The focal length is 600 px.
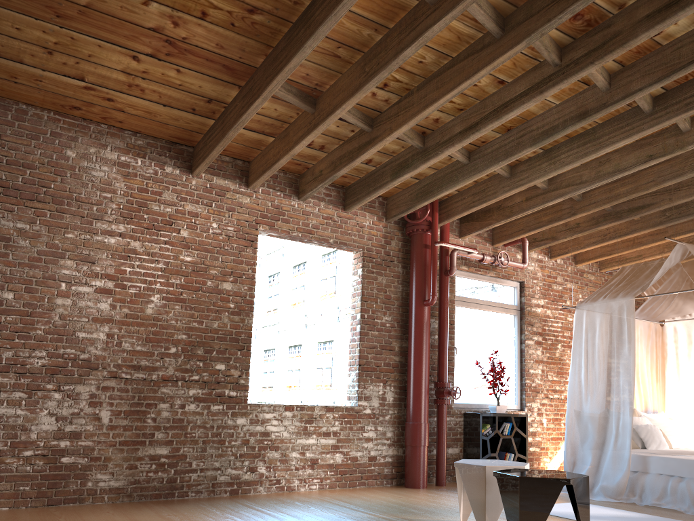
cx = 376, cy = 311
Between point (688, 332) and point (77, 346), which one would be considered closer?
point (77, 346)

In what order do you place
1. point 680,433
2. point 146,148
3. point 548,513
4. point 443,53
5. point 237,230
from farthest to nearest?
1. point 680,433
2. point 237,230
3. point 146,148
4. point 443,53
5. point 548,513

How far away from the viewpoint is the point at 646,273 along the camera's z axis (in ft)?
22.6

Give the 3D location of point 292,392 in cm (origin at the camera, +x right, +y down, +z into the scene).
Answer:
(-446, 425, 3172)

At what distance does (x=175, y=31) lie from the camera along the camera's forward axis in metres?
4.21

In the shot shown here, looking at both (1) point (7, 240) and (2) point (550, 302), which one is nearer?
(1) point (7, 240)

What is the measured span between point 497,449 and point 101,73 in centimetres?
578

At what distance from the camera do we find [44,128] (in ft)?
17.1

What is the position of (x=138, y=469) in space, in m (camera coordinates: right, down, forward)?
(-2.12, 1.40, 5.33)

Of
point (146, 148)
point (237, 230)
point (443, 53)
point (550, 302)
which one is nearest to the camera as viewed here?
point (443, 53)

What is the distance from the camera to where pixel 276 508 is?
16.9 feet

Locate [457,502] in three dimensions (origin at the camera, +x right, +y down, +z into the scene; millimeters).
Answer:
(784, 1833, 5770)

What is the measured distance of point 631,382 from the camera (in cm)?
619

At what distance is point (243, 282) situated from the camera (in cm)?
608

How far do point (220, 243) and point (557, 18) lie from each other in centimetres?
370

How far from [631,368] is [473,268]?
2.48 metres

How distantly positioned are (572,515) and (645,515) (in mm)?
710

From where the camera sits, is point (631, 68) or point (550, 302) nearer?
point (631, 68)

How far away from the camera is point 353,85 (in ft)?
14.9

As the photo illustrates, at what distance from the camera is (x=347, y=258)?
93.5 feet

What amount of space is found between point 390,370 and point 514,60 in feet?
12.0

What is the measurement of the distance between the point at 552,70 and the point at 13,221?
14.7 ft

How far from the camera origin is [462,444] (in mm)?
7463
